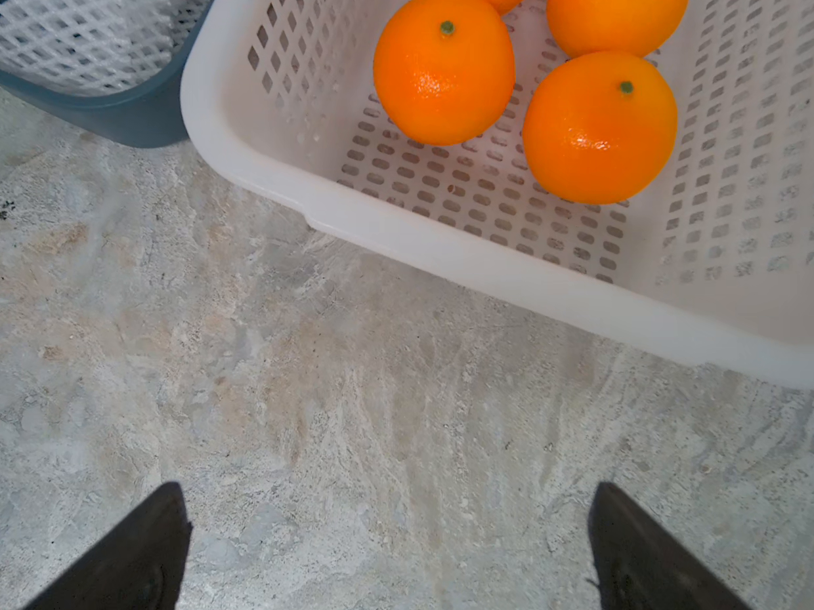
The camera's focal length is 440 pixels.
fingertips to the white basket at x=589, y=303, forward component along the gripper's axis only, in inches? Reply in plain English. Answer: Ignoring sideways offset, the white basket at x=589, y=303 is ahead of the fingertips along the gripper's pointing direction by 2.7 inches.
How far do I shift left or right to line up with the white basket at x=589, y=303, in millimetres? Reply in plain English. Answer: The side offset from the fingertips to the white basket at x=589, y=303 works out to 71 millimetres to the right.
